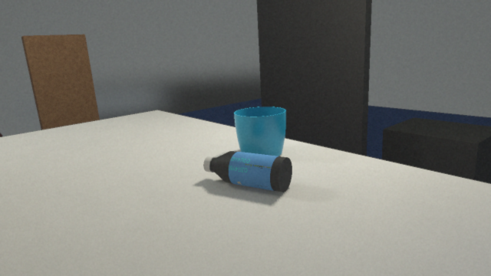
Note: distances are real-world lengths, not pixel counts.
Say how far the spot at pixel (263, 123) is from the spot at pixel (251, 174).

174 mm

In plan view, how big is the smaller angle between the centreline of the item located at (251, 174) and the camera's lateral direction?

29 degrees

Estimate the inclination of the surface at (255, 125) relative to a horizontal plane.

88 degrees

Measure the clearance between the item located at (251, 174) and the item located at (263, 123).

95 mm

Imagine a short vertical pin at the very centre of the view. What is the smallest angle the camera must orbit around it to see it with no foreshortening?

15 degrees

